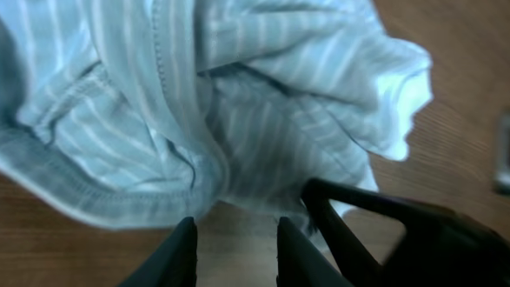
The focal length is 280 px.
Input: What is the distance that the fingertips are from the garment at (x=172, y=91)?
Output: Around 5.6 centimeters.
